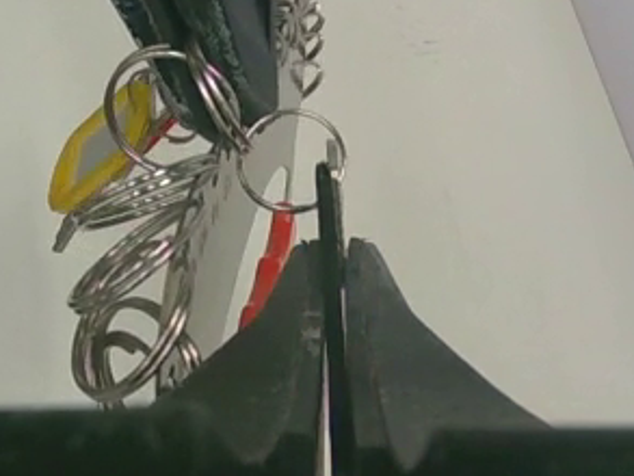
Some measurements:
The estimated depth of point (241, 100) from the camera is 5.8 in.
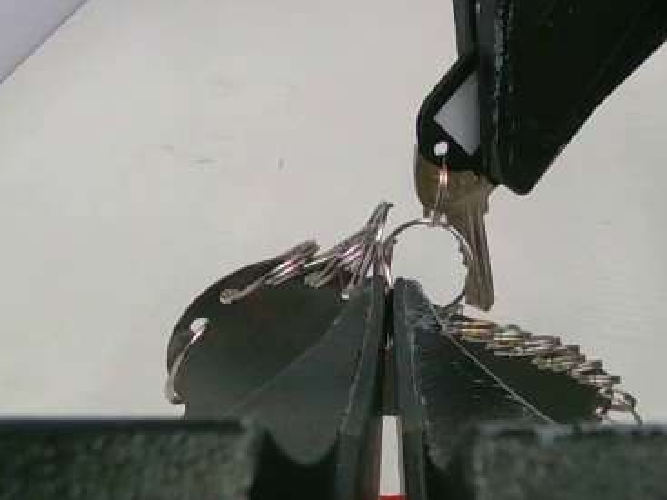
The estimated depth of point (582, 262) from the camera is 17.6 in.
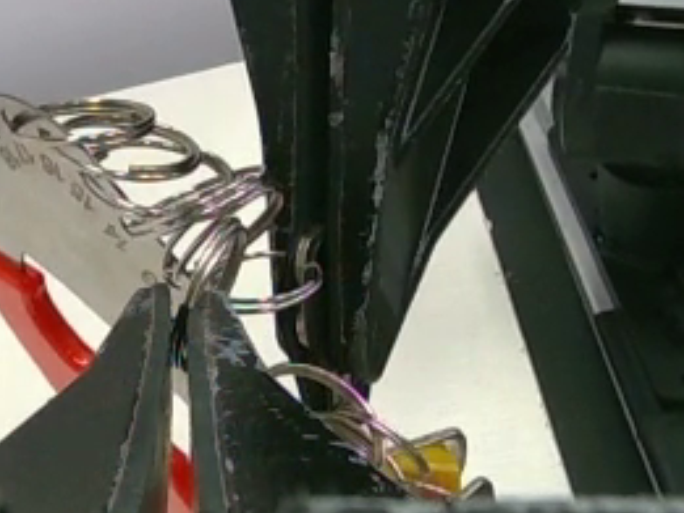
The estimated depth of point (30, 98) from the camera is 31.2 in.
